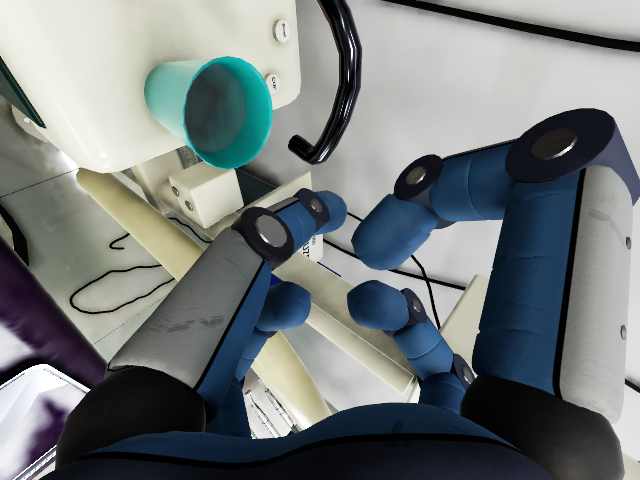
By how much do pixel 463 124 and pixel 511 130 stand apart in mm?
57

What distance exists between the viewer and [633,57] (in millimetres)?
273

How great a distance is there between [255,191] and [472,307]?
24.82 inches

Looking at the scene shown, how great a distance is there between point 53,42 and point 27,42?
12 millimetres

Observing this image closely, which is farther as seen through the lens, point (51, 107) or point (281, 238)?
point (51, 107)

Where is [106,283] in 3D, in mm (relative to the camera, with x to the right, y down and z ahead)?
(-740, 151, 1049)

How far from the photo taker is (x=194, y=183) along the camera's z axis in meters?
0.333

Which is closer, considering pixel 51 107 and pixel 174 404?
pixel 174 404

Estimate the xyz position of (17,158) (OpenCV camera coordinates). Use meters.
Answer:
(-0.746, -0.201, 0.746)

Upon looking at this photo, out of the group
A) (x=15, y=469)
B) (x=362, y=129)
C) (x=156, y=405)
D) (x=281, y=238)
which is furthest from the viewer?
(x=15, y=469)

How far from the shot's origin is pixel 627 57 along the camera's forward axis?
0.276 metres

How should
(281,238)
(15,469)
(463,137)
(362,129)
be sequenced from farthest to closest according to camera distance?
(15,469) > (362,129) > (463,137) > (281,238)

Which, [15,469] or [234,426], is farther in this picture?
[15,469]

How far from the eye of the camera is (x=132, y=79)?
8.36 inches

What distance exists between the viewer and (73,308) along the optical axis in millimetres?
1001

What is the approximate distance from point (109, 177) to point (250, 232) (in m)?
0.513

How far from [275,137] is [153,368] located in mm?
682

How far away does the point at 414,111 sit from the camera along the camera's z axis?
43.4 cm

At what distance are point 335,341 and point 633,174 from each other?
0.673 ft

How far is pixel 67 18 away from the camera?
17.6cm

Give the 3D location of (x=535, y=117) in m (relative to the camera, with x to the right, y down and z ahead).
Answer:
(0.245, -0.139, 0.344)

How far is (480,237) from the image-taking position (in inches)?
18.56

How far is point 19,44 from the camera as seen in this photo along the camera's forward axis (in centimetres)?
17.1
